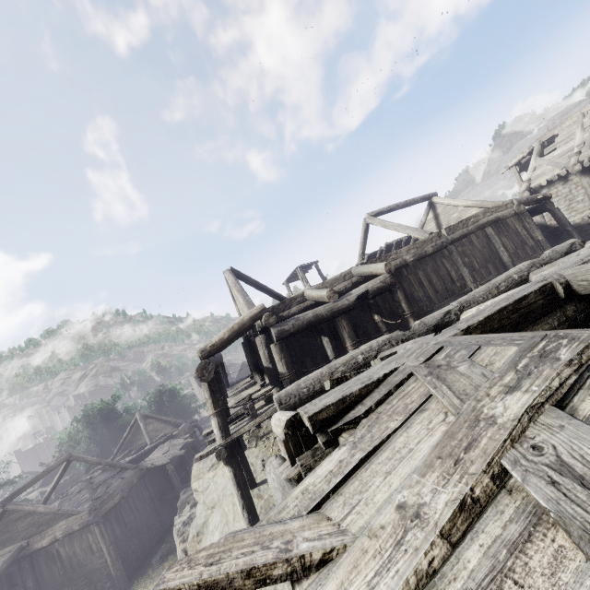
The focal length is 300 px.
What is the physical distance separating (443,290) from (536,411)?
1232 cm

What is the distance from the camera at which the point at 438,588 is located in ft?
4.51

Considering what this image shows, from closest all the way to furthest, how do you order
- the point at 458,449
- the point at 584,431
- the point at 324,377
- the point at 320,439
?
the point at 584,431 < the point at 458,449 < the point at 320,439 < the point at 324,377

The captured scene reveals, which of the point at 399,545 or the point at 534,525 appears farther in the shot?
the point at 399,545

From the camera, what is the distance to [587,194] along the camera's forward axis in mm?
16438

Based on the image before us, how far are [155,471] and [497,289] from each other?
1091 inches

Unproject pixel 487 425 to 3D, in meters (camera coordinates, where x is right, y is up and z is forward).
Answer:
(1.24, -0.84, 1.90)

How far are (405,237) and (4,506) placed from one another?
30820mm

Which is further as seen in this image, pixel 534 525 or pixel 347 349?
pixel 347 349

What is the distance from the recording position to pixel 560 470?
1.42 m

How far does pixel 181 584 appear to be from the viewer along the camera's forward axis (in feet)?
6.08

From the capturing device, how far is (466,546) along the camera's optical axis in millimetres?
1462

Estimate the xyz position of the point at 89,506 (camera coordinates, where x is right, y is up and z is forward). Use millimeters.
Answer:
(-12733, -13133, 18312)

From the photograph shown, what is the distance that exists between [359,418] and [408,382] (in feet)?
2.20

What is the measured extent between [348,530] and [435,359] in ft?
6.24

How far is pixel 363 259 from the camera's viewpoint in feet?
68.2

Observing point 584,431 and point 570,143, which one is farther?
point 570,143

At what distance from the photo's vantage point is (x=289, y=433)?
11.0ft

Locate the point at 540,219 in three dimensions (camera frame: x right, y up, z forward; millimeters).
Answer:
(15342, 4692, 18422)

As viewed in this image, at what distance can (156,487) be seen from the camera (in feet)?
76.6

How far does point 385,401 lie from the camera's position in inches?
125

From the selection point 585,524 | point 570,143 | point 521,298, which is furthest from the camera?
point 570,143

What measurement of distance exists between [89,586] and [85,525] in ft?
11.0
